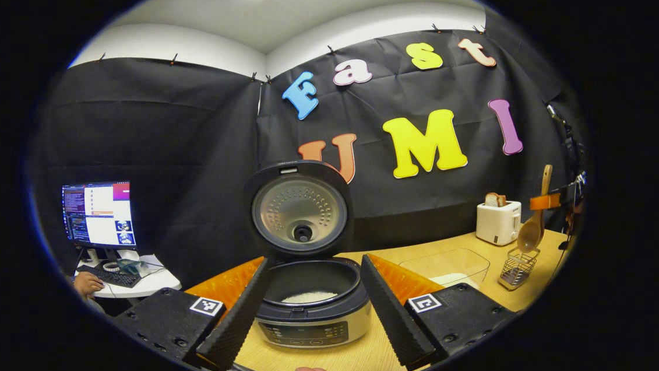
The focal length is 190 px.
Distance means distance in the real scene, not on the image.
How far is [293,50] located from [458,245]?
6.994 ft

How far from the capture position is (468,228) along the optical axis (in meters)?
0.624

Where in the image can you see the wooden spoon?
(534, 226)

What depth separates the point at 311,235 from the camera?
0.361 metres

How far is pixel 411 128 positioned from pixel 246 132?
890 mm

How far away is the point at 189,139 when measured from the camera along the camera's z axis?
27.52 inches

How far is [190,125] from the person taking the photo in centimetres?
69.5

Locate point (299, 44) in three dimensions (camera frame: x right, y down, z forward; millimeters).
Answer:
(-271, -1609, 1329)

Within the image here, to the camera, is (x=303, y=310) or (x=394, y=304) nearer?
(x=394, y=304)

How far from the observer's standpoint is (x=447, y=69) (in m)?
0.564

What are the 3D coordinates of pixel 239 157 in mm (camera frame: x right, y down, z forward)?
(-497, -176, 925)

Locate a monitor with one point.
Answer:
(98, 214)

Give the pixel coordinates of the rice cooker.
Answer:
[312, 313]

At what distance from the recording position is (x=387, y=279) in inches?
4.05

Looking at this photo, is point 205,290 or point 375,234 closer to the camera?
point 205,290

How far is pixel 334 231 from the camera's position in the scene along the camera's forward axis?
36.1 cm

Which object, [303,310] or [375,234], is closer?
[303,310]

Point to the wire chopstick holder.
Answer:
(517, 267)

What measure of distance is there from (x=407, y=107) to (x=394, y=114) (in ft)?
0.243

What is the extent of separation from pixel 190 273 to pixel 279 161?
83.3 cm

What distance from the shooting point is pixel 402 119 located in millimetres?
692
